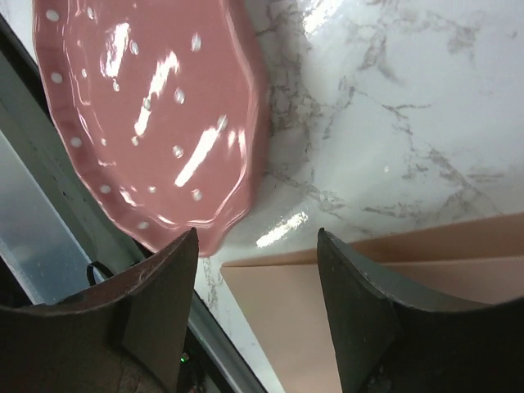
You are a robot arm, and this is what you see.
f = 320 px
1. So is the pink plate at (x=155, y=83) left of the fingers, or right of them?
Left
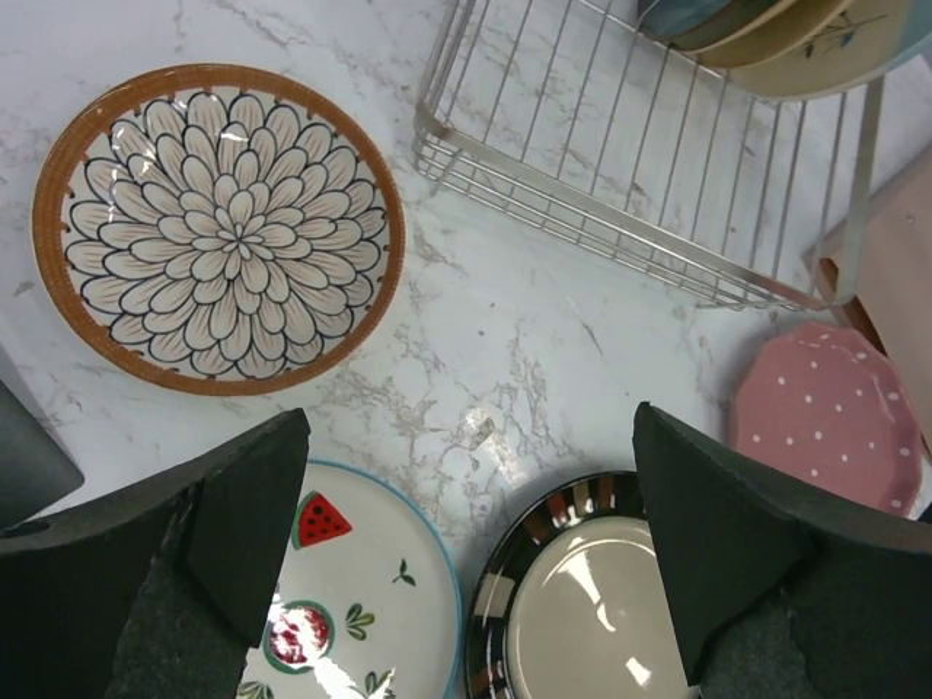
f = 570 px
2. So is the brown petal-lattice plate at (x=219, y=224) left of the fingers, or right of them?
Left
